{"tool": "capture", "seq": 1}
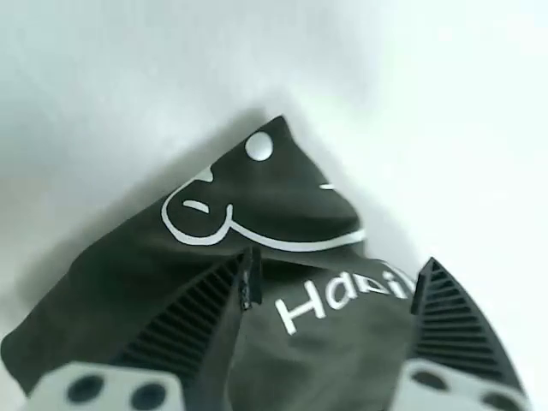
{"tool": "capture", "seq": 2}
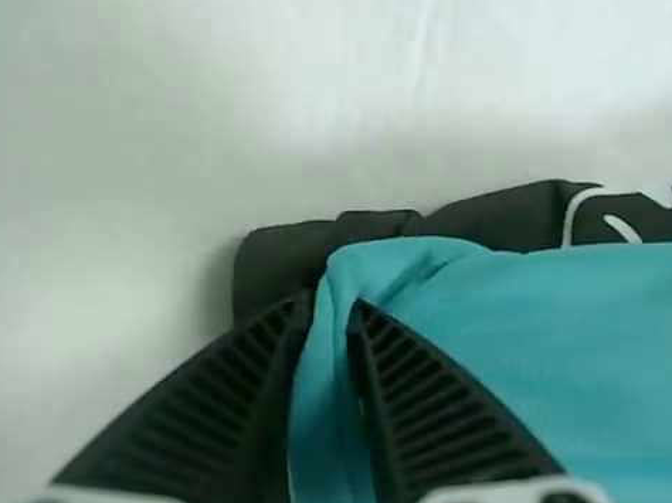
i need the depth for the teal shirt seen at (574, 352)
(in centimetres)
13.8 cm

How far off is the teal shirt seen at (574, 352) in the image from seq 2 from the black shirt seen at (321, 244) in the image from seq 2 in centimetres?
6.1 cm

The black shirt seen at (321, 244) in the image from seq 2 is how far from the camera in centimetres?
14.8 cm

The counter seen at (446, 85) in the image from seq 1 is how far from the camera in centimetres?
15.8 cm

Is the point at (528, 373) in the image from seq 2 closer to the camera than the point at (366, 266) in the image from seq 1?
yes

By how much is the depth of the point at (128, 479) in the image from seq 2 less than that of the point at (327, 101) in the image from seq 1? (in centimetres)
6.6 cm

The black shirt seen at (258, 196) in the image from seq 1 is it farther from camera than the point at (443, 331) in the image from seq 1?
yes

